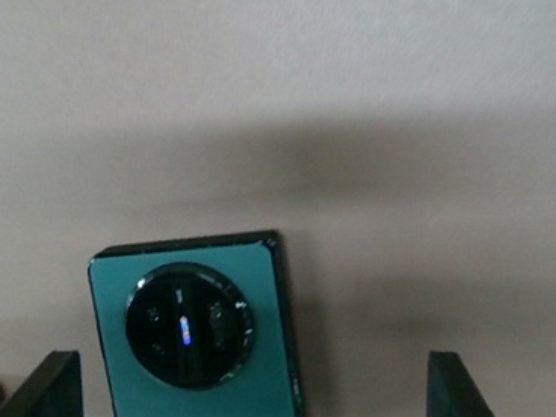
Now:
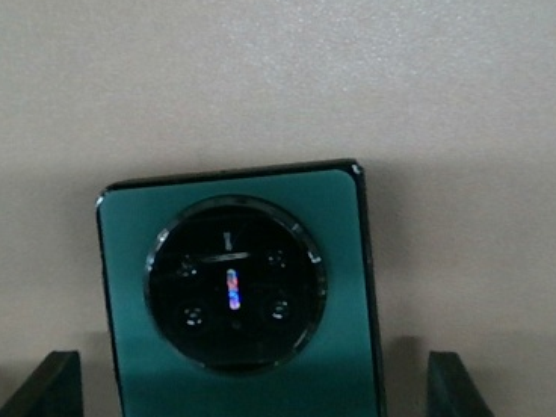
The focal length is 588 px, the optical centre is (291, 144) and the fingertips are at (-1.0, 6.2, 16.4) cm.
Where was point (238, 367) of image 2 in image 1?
[193, 384]
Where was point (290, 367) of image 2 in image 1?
[230, 385]
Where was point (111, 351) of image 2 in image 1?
[104, 373]
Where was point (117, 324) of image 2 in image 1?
[107, 353]
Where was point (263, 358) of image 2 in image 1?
[210, 379]
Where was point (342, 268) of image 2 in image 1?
[263, 317]
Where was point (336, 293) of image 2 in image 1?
[259, 335]
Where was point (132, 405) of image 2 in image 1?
[121, 412]
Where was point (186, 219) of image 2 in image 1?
[149, 281]
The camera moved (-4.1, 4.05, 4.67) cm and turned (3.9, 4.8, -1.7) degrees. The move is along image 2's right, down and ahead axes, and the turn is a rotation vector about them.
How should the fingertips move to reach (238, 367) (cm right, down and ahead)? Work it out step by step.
In image 1: (193, 384)
Lens distortion: small
Without the rotation = (193, 384) rotated by (-3.9, -4.8, 1.7) degrees = (129, 433)
Parallax in x = 129 - 238 = -109 px
Pixels from centre = 129 - 291 = -162 px
Depth = (focal length * move right - pixels from centre * move ahead) / parallax = (588 * (-4.1) - (-162) * 4.67) / (-109) = (-2410.8 - (-756.54)) / (-109) = -1654.26 / (-109) = 15.2 cm
Right of the camera = (x - centre x) * depth / focal length = (238 - 291) * 15.2 / 588 = -1.4 cm
Down from the camera = (y - centre y) * depth / focal length = (367 - 144) * 15.2 / 588 = 5.8 cm
Offset = (right, down, depth) - fingertips = (-1.4, 5.8, 15.2) - (-1.0, 6.2, 16.4) = (-0.4, -0.4, -1.2) cm
If I closed now, would that point be between the fingertips? yes
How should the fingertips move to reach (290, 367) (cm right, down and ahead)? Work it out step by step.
In image 1: (230, 385)
Lens distortion: small
Without the rotation = (230, 385) rotated by (-3.9, -4.8, 1.7) degrees = (169, 434)
Parallax in x = 169 - 290 = -121 px
Pixels from centre = 169 - 291 = -122 px
Depth = (focal length * move right - pixels from centre * move ahead) / parallax = (588 * (-4.1) - (-122) * 4.67) / (-121) = (-2410.8 - (-569.74)) / (-121) = -1841.06 / (-121) = 15.2 cm
Right of the camera = (x - centre x) * depth / focal length = (290 - 291) * 15.2 / 588 = 0.0 cm
Down from the camera = (y - centre y) * depth / focal length = (367 - 144) * 15.2 / 588 = 5.8 cm
Offset = (right, down, depth) - fingertips = (0.0, 5.8, 15.2) - (-1.0, 6.2, 16.4) = (1.0, -0.4, -1.2) cm
If I closed now, would that point be between the fingertips? yes
